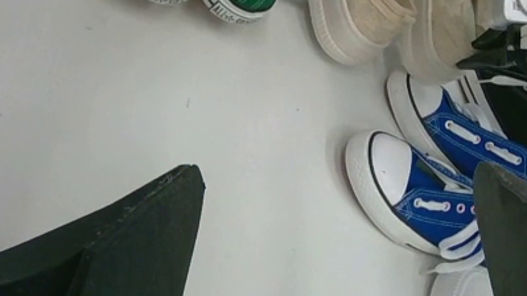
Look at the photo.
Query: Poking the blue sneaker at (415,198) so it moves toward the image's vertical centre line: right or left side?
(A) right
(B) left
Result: A
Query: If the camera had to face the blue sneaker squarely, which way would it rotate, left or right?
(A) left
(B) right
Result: B
